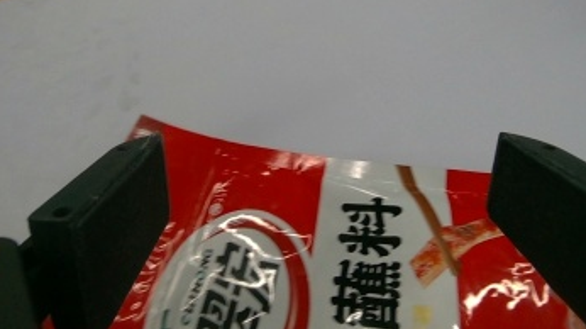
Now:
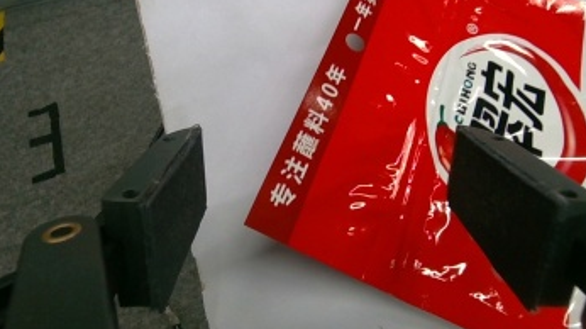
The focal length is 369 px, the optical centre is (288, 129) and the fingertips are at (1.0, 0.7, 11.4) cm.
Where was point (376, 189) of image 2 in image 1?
out of view
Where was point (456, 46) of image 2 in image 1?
[194, 235]
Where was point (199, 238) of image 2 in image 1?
out of view
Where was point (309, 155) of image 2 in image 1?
out of view
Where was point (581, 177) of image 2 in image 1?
out of view
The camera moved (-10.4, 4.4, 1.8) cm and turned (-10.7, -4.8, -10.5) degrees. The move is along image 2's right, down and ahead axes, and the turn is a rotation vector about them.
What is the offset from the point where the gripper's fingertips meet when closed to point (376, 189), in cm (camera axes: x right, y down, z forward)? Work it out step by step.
Same point in image 1: out of view, so can't triangulate
Estimated depth ≈ 13.0 cm
Right of the camera = (x - centre x) · depth / focal length = (376 - 288) · 13.0 / 369 = 3.1 cm
Down from the camera = (y - centre y) · depth / focal length = (189 - 129) · 13.0 / 369 = 2.1 cm
From the fingertips = (right, down, depth) - fingertips = (3.1, 2.1, 13.0) - (1.0, 0.7, 11.4) = (2.1, 1.4, 1.6) cm
Between the fingers? no
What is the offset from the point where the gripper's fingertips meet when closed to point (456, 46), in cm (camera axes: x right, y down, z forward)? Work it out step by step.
Same point in image 1: (194, 235)
Lens distortion: small
Corrected for the turn = (194, 235) rotated by (10.7, 4.8, 10.5) degrees = (218, 147)
Shift in x = 218 - 456 = -238 px
Pixels from centre = 218 - 288 = -70 px
Depth = (focal length · move right - pixels from centre · move ahead) / shift = (369 · (-10.4) - (-70) · 1.8) / (-238) = (-3837.6 - (-126)) / (-238) = -3711.6 / (-238) = 15.6 cm
Right of the camera = (x - centre x) · depth / focal length = (456 - 288) · 15.6 / 369 = 7.1 cm
Down from the camera = (y - centre y) · depth / focal length = (46 - 129) · 15.6 / 369 = -3.5 cm
From the fingertips = (right, down, depth) - fingertips = (7.1, -3.5, 15.6) - (1.0, 0.7, 11.4) = (6.1, -4.2, 4.2) cm
Between the fingers? no
